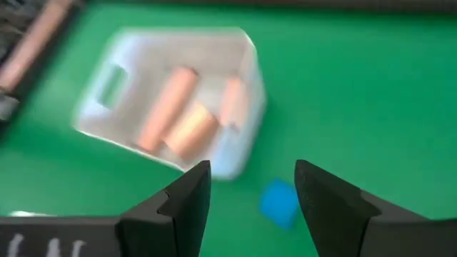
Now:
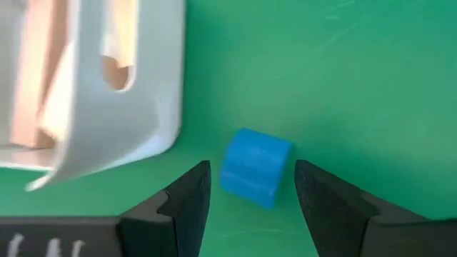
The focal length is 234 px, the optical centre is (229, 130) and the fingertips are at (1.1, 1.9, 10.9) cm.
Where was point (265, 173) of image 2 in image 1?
[285, 206]
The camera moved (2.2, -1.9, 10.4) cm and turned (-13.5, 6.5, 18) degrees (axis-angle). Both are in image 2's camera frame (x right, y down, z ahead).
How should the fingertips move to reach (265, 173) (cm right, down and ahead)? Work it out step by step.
In image 1: (285, 206)
Lens distortion: small
Corrected for the turn = (285, 206) rotated by (13.5, -6.5, -18) degrees = (267, 133)
Parallax in y = 133 − 173 = -40 px
Pixels from centre = 133 − 130 = 3 px
Depth = (focal length × move down − pixels from centre × move ahead) / parallax = (234 × (-1.9) − 3 × 10.4) / (-40) = (-444.6 − 31.2) / (-40) = -475.8 / (-40) = 11.9 cm
Right of the camera = (x − centre x) × depth / focal length = (265 − 229) × 11.9 / 234 = 1.8 cm
Down from the camera = (y − centre y) × depth / focal length = (173 − 130) × 11.9 / 234 = 2.2 cm
Offset = (right, down, depth) − fingertips = (1.8, 2.2, 11.9) − (1.1, 1.9, 10.9) = (0.7, 0.3, 1.0) cm
Between the fingers? maybe
